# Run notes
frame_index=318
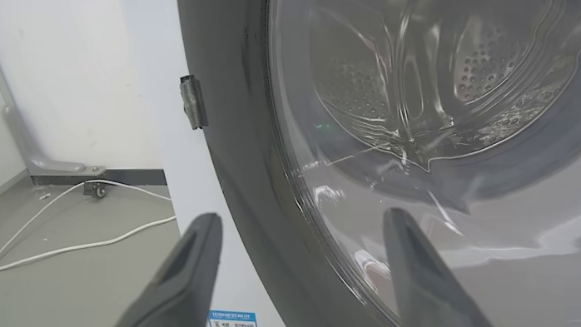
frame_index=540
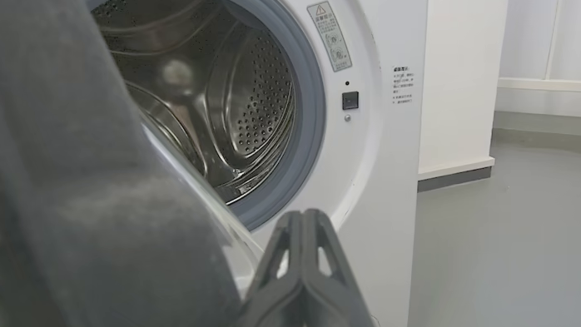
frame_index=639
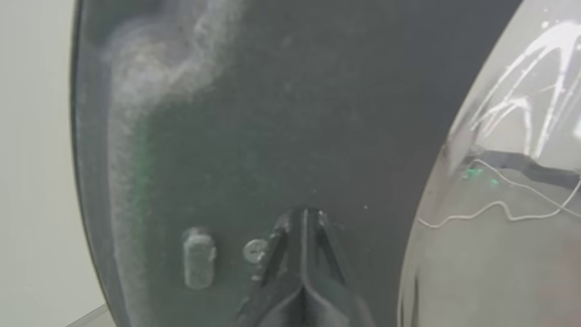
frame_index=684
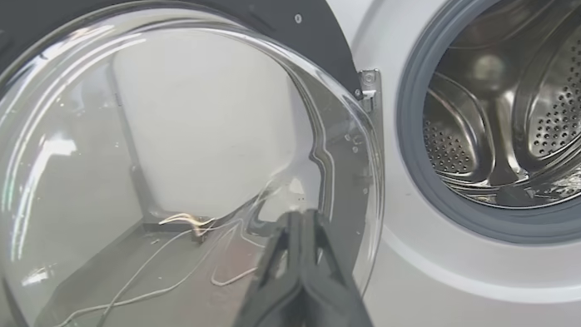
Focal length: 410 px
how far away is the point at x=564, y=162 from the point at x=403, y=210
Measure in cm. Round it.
48

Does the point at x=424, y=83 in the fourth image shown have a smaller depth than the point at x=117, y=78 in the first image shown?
Yep.

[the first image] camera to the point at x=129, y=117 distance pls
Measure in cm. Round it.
111

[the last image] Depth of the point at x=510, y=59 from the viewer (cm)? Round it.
78

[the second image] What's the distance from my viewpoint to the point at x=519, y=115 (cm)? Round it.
184

